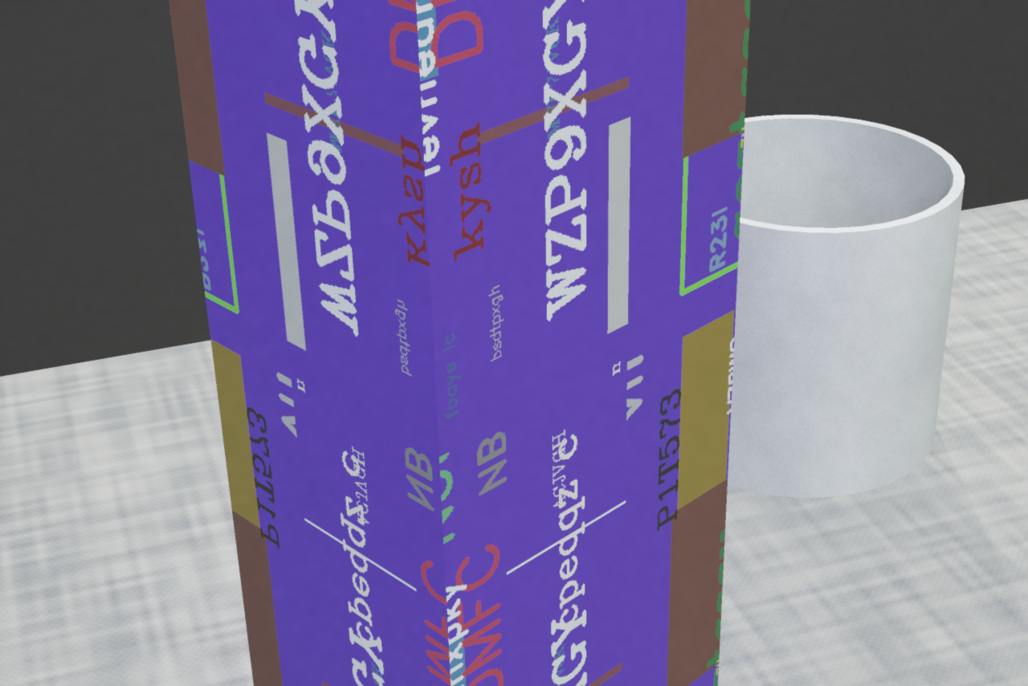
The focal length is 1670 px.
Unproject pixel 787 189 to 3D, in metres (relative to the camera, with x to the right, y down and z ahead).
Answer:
(0.086, -0.049, 0.528)

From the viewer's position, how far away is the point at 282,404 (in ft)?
1.00

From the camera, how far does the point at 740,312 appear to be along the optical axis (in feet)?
1.52

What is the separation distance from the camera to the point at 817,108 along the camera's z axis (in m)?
2.81

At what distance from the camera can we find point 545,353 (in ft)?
0.94

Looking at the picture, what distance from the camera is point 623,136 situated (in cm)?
28.0

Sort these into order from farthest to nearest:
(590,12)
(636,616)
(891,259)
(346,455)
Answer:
(891,259) → (636,616) → (346,455) → (590,12)

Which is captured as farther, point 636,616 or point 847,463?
point 847,463

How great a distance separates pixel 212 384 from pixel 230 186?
266 mm

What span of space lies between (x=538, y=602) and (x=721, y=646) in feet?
0.43

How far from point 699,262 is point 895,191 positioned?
222 millimetres

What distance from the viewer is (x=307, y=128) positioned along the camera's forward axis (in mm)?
268

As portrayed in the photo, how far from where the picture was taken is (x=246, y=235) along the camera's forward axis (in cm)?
29.3

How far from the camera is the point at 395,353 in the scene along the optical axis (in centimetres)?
27.3

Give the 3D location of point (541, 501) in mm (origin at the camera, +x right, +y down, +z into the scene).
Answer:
(5, 28, 298)

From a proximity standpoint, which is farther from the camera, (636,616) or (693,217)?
(636,616)

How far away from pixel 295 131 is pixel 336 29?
0.077ft

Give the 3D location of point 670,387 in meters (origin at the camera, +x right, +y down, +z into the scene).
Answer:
(0.029, 0.008, 0.315)

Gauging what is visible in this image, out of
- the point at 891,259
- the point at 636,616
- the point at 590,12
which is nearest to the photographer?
the point at 590,12

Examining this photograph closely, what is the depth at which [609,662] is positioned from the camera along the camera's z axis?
33.2 centimetres

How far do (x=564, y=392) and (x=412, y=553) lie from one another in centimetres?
3.8

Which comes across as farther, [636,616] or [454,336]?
[636,616]

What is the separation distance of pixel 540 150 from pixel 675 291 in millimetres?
51
